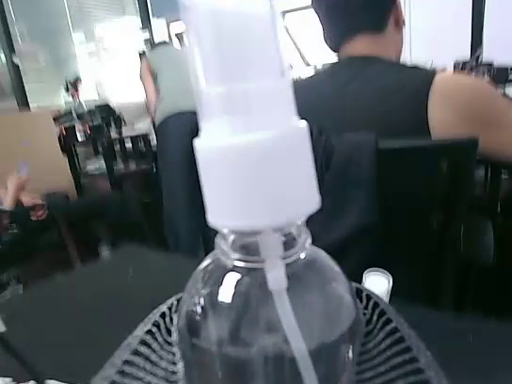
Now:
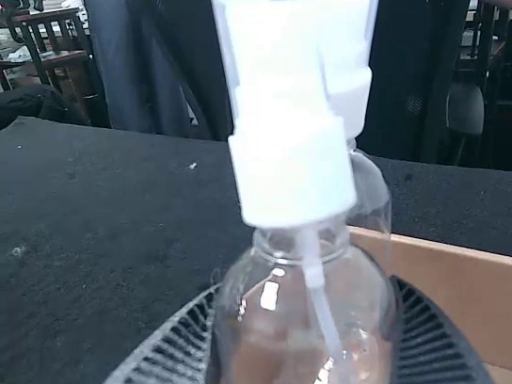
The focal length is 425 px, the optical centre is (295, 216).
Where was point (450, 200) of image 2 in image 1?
[445, 339]
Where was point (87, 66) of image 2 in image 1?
[149, 176]
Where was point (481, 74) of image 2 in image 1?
[492, 209]
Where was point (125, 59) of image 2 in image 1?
[186, 176]
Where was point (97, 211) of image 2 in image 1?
hidden
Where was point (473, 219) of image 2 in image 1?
[459, 355]
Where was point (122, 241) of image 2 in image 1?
hidden
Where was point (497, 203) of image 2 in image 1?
[476, 344]
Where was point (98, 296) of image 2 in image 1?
out of view
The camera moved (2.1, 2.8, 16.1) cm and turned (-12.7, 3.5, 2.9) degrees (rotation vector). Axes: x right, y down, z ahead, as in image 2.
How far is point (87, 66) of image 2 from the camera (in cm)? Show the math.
In image 1: (149, 176)
Lens distortion: small
Corrected for the turn = (149, 176) rotated by (12.7, -3.5, -2.9) degrees = (107, 84)
Parallax in x = 107 − 87 = 20 px
Pixels from centre = 107 − 295 = -188 px
Depth = (focal length × move right − pixels from centre × move ahead) / parallax = (425 × 2.1 − (-188) × 16.1) / 20 = (892.5 − (-3026.8)) / 20 = 3919.3 / 20 = 196.0 cm
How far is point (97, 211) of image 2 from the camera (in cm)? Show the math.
In image 1: hidden, so can't triangulate
Estimated depth ≈ 32.8 cm
